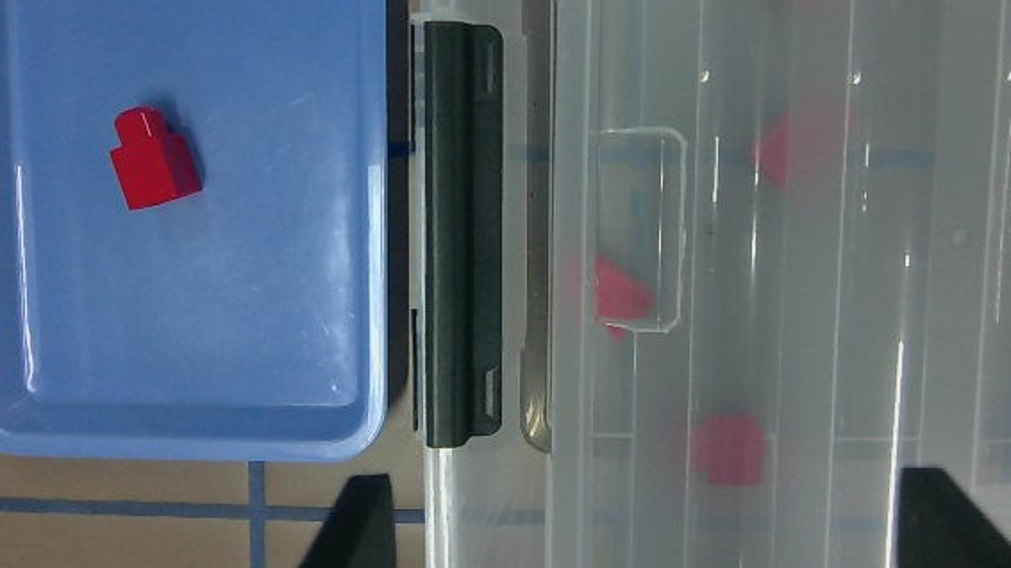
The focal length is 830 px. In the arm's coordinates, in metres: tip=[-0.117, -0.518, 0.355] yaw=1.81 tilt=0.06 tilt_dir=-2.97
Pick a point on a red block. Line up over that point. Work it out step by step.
Red block: at (156, 170)
Going straight down, the gripper lands at: (599, 250)
Error right in the picture: about -0.259 m
Error up in the picture: about 0.056 m
Picture right, in the arm's axes = (cos(yaw), sin(yaw)) = (cos(1.81), sin(1.81)) = (-0.237, 0.972)
Picture up, in the arm's axes = (-sin(yaw), cos(yaw)) = (-0.972, -0.237)
Move = error right * picture right + error up * picture up = -0.259 * (-0.237, 0.972) + 0.056 * (-0.972, -0.237) = (0.007, -0.265) m
Goal = tip + move = (-0.117, -0.518) + (0.007, -0.265) = (-0.110, -0.783) m
Length of the move = sqrt(0.007^2 + (-0.265)^2) = 0.265 m
Lined up before the move (within 0.02 m)? 0.265 >= 0.02, so no
